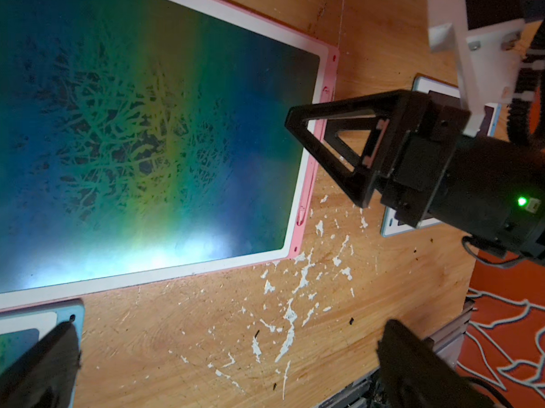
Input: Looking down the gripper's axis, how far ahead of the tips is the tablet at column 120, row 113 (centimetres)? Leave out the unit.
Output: 11.4
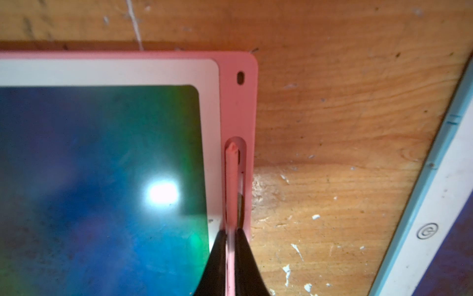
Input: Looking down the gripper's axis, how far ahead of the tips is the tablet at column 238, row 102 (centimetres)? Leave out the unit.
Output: 0.7
